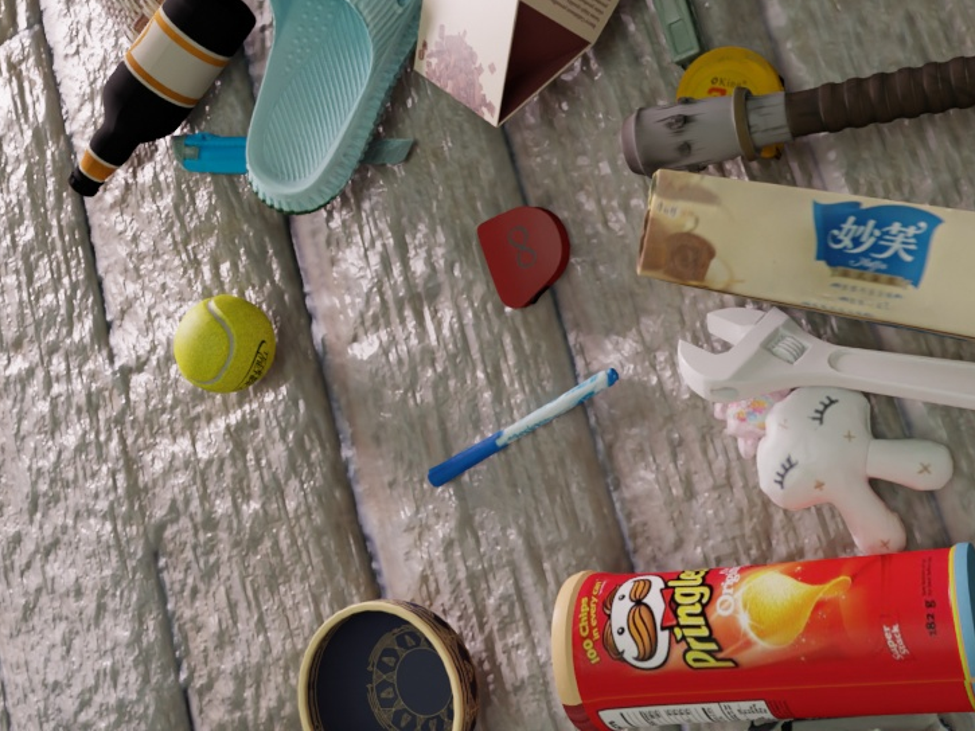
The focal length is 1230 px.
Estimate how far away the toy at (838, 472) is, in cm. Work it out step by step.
Opposite edges: (714, 406), (905, 529)
Real size ≈ 12.2 cm
Size in the image = √((905 − 714)² + (529 − 406)²) = 227 px
Depth = focal length × real size ÷ size in the image = 1230 × 12.2 ÷ 227 = 66.1 cm
